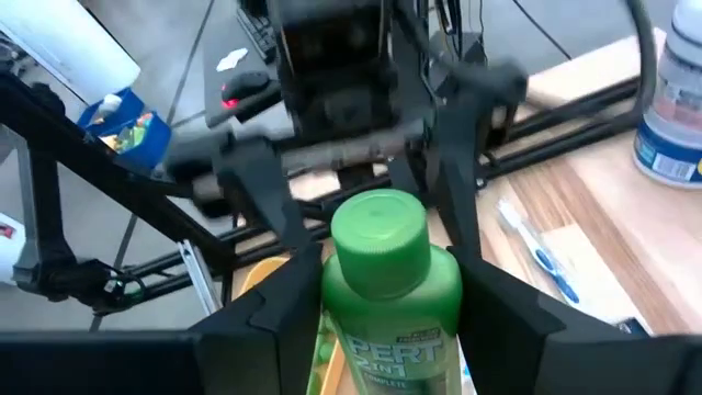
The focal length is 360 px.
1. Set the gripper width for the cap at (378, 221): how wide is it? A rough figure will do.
2 centimeters
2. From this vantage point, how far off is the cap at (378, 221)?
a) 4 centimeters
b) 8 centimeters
b
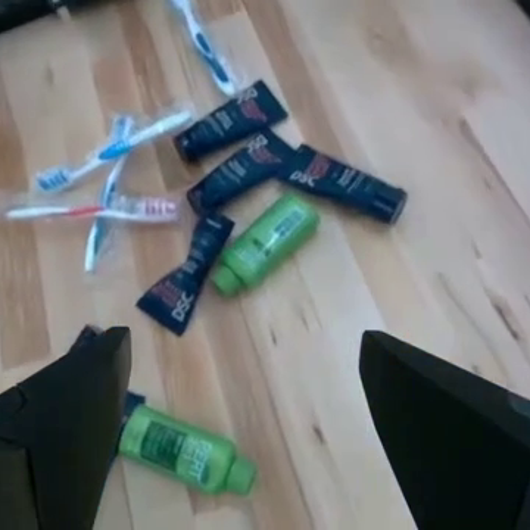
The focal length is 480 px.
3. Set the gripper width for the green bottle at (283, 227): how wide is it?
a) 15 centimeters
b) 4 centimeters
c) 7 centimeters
b
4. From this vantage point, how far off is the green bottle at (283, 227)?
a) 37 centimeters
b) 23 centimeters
a
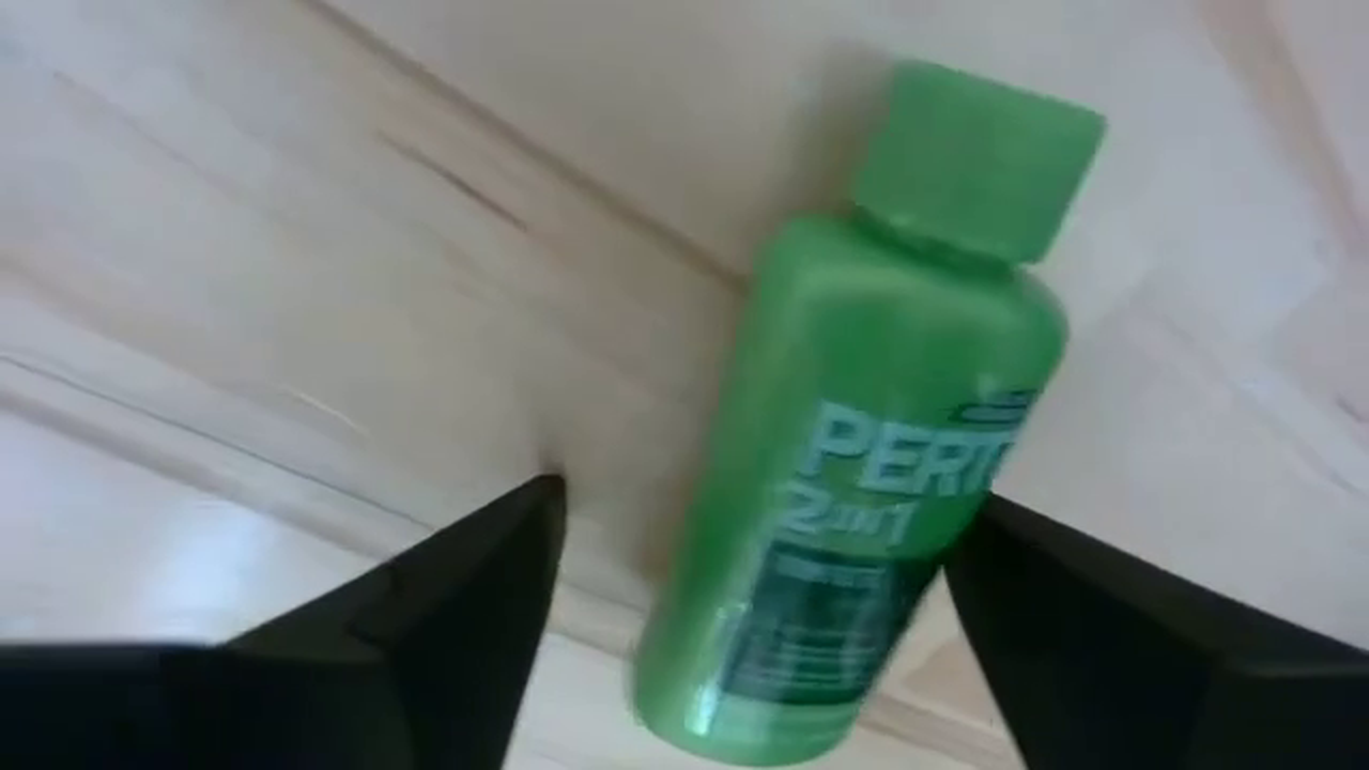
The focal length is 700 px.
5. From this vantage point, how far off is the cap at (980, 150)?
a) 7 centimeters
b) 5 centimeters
a
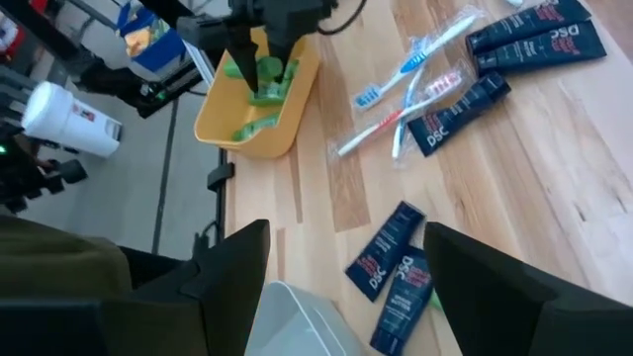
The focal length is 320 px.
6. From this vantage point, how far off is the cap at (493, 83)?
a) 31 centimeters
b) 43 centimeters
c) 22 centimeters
a
